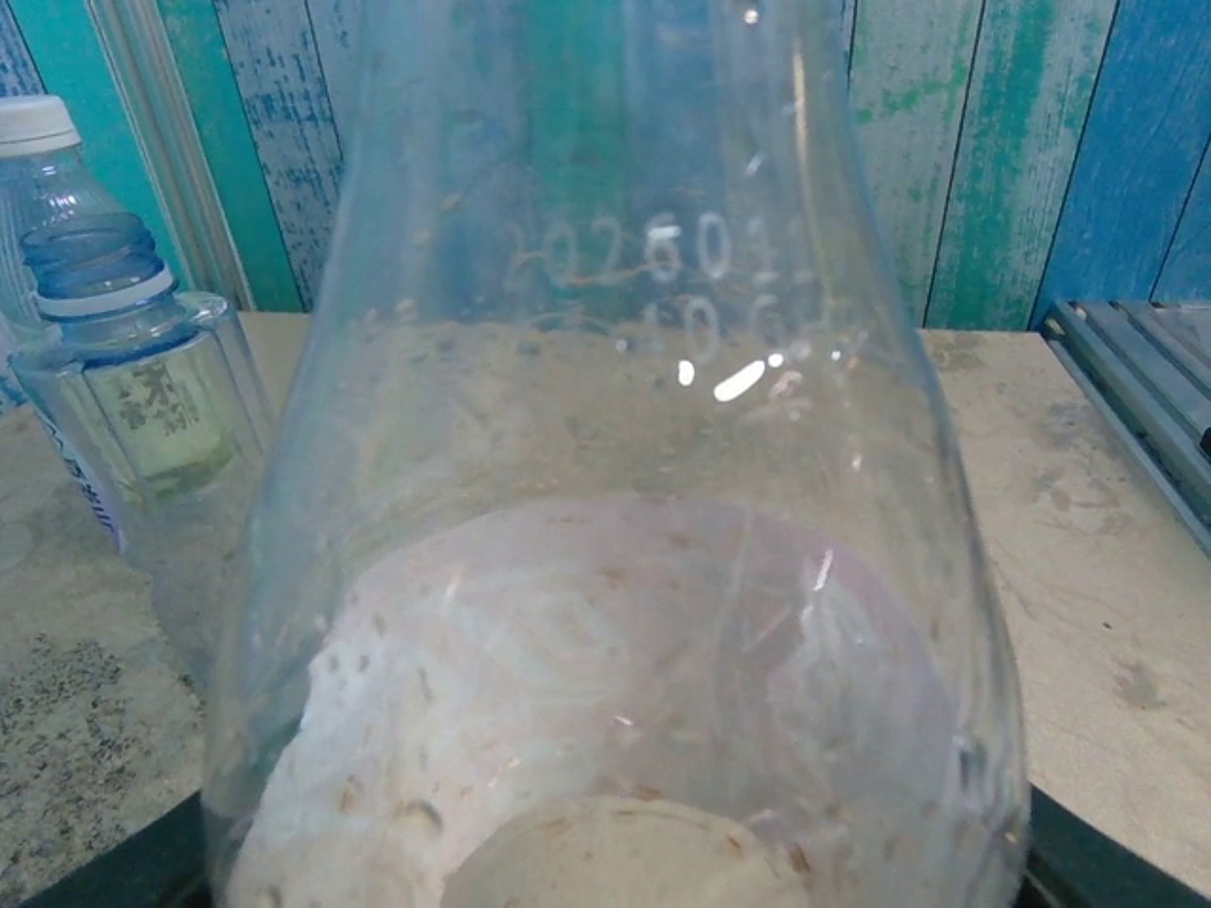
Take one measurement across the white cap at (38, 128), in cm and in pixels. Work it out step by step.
Physical span ~ 2.1 cm
Opposite edges: (35, 96), (41, 152)
Span in pixels = sqrt((41 - 35)**2 + (152 - 96)**2) = 56 px
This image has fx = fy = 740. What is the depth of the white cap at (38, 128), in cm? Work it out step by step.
Distance from the camera = focal length * physical span / span in pixels = 740 * 2.1 / 56 = 27.8 cm
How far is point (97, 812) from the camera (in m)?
0.249
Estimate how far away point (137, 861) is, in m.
0.059
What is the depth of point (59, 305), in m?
0.185
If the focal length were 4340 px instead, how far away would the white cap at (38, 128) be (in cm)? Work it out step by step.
Distance from the camera = focal length * physical span / span in pixels = 4340 * 2.1 / 56 = 162.8 cm
